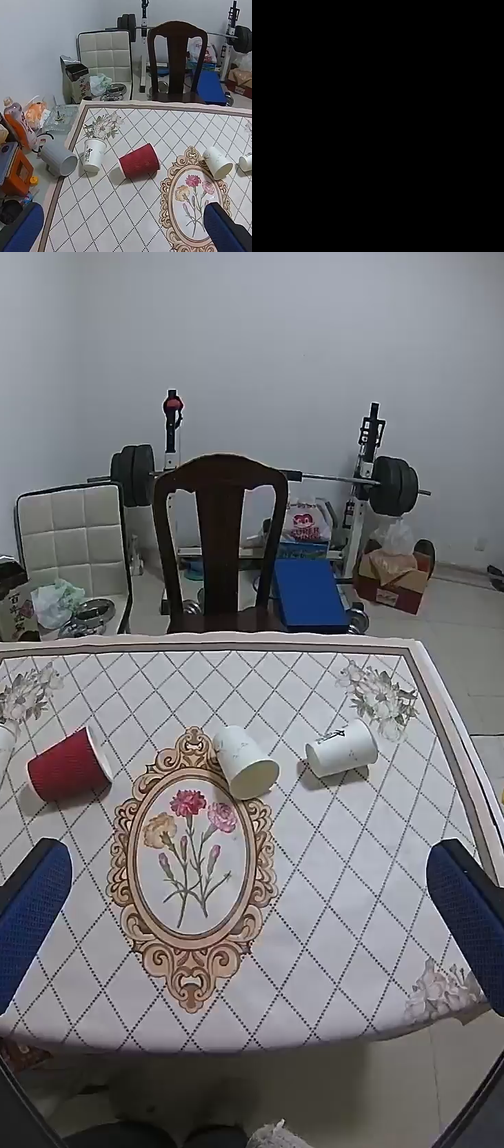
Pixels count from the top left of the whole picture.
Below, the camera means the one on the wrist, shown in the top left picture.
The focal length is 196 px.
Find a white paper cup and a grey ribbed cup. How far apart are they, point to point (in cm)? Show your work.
White paper cup: at (93, 155), depth ≈ 57.8 cm
Grey ribbed cup: at (59, 159), depth ≈ 55.2 cm
Gap across the image ≈ 9.8 cm
Depth gap = 57.8 - 55.2 = 2.6 cm
Straight-line distance = √(gap across the image² + depth gap²) = √(9.8² + 2.6²) = 10.1 cm
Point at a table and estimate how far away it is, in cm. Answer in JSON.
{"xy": [152, 248], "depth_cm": 44.1}
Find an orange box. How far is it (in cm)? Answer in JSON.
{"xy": [15, 172], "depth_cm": 51.4}
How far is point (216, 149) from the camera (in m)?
0.57
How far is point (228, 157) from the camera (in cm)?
59.9
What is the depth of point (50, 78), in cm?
101.5
